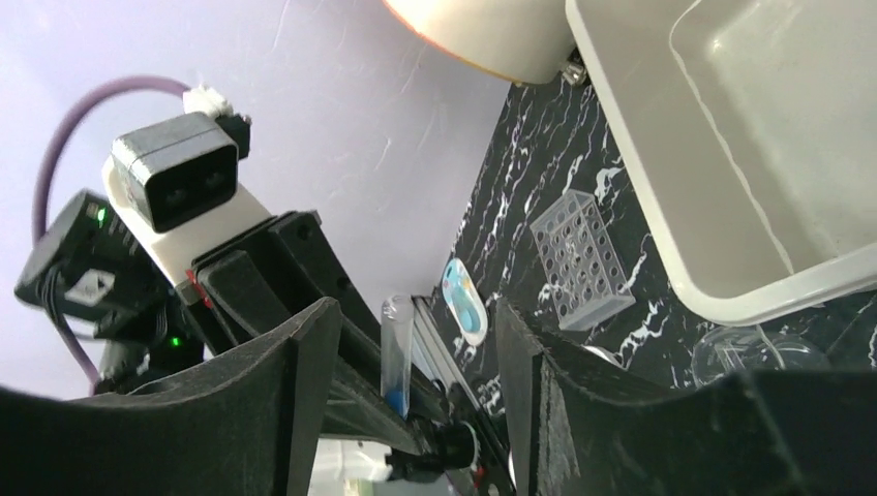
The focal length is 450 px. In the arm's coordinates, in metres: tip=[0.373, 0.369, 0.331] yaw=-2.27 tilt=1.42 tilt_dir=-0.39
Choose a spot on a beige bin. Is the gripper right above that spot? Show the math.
Beige bin: at (507, 36)
Spot straight below the gripper: (854, 352)
Error right in the picture ~ -0.129 m
Error up in the picture ~ 0.307 m
Picture right, in the arm's axes = (cos(yaw), sin(yaw)) = (cos(-2.27), sin(-2.27)) = (-0.644, -0.765)
Picture up, in the arm's axes = (-sin(yaw), cos(yaw)) = (0.765, -0.644)
Move = error right * picture right + error up * picture up = -0.129 * (-0.644, -0.765) + 0.307 * (0.765, -0.644) = (0.318, -0.099) m
Target = tip + move = (0.373, 0.369) + (0.318, -0.099) = (0.691, 0.270) m
Length of the move = sqrt(0.318**2 + (-0.099)**2) = 0.333 m
Lined up (within 0.02 m)? 0.333 >= 0.02, so no
